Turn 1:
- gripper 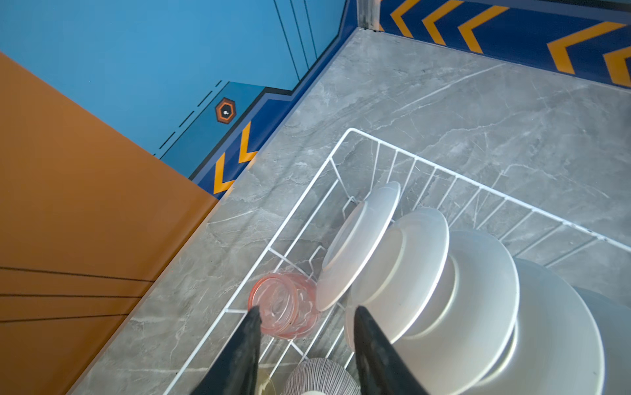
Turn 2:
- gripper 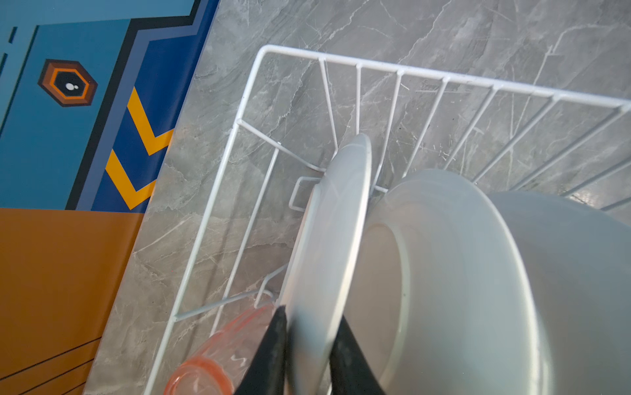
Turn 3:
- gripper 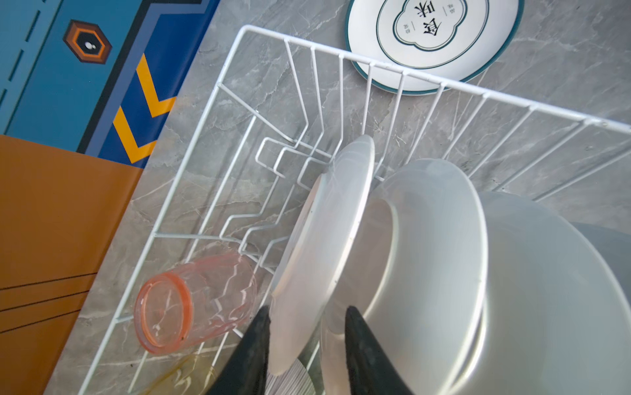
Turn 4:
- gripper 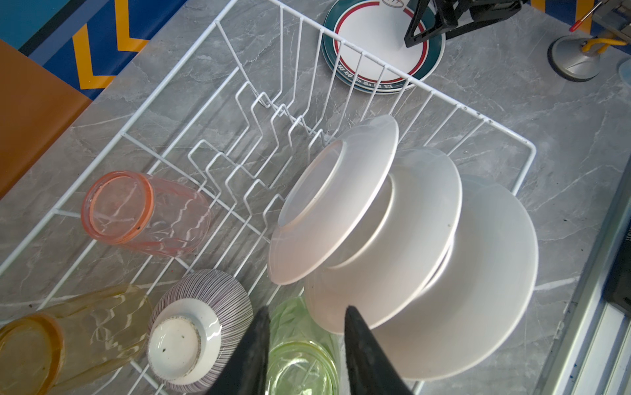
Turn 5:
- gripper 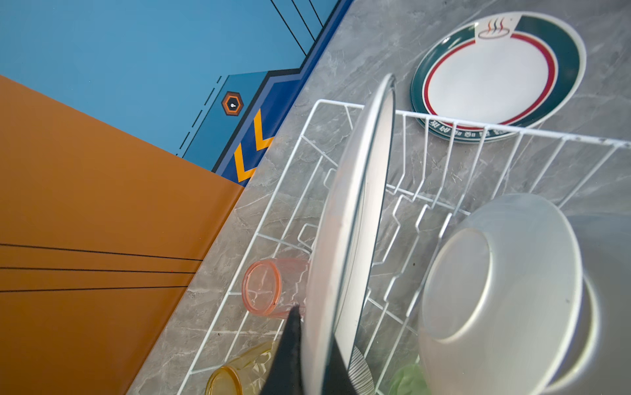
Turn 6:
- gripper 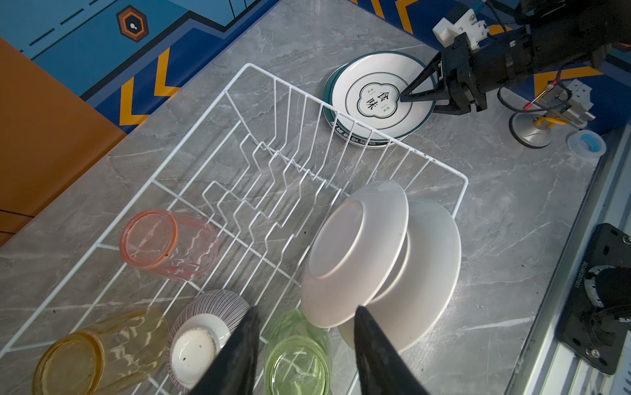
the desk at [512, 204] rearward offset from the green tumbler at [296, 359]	16.1cm.
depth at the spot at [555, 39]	24.4cm.
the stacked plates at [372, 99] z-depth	41.5cm.
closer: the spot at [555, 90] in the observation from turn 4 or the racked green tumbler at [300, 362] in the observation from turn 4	The racked green tumbler at [300, 362] in the observation from turn 4.
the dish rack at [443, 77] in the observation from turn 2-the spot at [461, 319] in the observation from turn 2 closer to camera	The spot at [461, 319] in the observation from turn 2.
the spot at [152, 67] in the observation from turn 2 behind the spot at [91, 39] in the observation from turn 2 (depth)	6.1cm.
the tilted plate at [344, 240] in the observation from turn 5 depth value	6.9cm.
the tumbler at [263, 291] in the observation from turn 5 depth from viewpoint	27.6cm.
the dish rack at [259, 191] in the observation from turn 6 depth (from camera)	38.2cm.
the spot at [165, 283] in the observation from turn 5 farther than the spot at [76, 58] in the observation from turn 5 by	22.6cm.
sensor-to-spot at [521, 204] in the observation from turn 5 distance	17.0cm.
